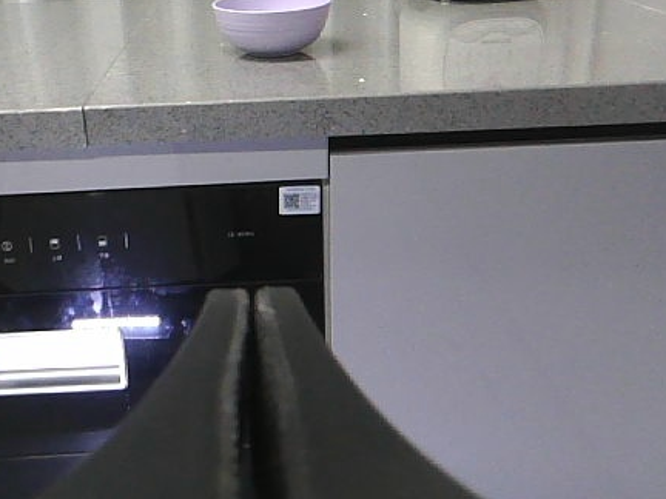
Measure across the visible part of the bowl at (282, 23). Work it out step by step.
Actual span ~ 11.5 cm
Opposite edges: (218, 23), (324, 23)
Span in the image = 324 - 218 = 106 px
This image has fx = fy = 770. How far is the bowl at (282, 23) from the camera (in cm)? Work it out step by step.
Depth = focal length * actual span / span in the image = 770 * 11.5 / 106 = 83.5 cm
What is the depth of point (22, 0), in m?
1.307
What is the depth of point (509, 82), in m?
0.724
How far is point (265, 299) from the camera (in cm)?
11.1
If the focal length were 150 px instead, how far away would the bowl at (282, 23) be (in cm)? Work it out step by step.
Depth = focal length * actual span / span in the image = 150 * 11.5 / 106 = 16.3 cm
